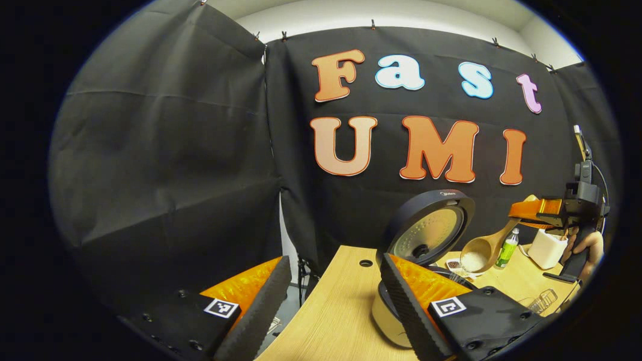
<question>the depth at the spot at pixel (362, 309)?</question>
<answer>0.449m</answer>
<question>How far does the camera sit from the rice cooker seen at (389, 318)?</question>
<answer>0.285m</answer>
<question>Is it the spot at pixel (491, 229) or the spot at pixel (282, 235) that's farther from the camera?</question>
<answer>the spot at pixel (282, 235)</answer>
